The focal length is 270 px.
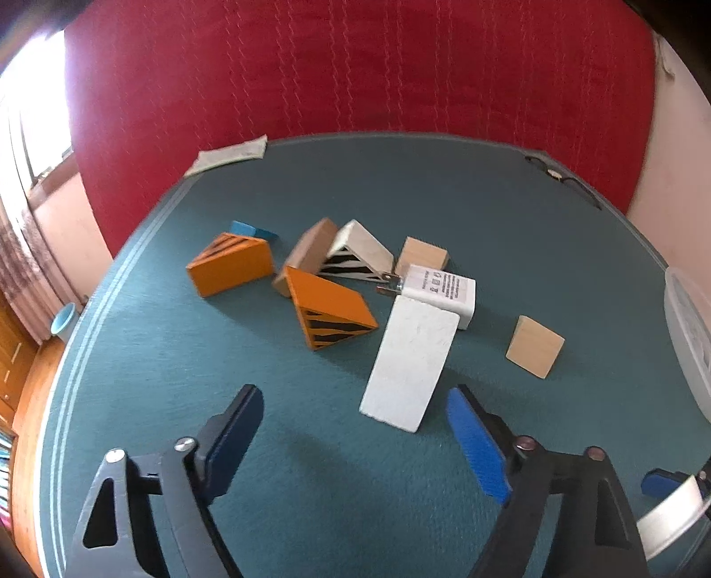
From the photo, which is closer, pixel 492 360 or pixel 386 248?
pixel 492 360

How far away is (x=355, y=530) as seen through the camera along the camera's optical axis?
0.292ft

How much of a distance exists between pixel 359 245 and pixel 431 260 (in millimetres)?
49

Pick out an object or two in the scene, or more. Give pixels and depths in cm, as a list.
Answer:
- white charger (445, 294): 14.5 cm
- plain wooden block (536, 347): 13.3 cm
- white striped wedge (356, 251): 16.7 cm
- green worktop (511, 214): 24.8 cm
- white block (411, 363): 11.7 cm

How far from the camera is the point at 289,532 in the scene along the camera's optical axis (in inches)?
3.44

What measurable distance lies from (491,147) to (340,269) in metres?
0.467

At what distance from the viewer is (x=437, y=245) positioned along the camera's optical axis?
20.8 centimetres

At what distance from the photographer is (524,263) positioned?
195 mm

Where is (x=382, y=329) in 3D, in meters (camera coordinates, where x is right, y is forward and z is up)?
(0.014, 0.157, -0.010)

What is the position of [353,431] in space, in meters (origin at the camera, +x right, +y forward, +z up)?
(-0.002, 0.119, -0.056)

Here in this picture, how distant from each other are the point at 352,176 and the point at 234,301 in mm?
213

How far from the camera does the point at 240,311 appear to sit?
0.551 ft

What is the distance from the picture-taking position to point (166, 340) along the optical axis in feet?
0.499

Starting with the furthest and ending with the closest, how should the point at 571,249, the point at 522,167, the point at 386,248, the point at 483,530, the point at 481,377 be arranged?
the point at 522,167
the point at 571,249
the point at 386,248
the point at 481,377
the point at 483,530

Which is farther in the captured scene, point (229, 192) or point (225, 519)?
point (229, 192)

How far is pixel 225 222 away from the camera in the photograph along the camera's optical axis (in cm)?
24.3

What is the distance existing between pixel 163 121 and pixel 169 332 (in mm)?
550

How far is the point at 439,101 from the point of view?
40.9cm
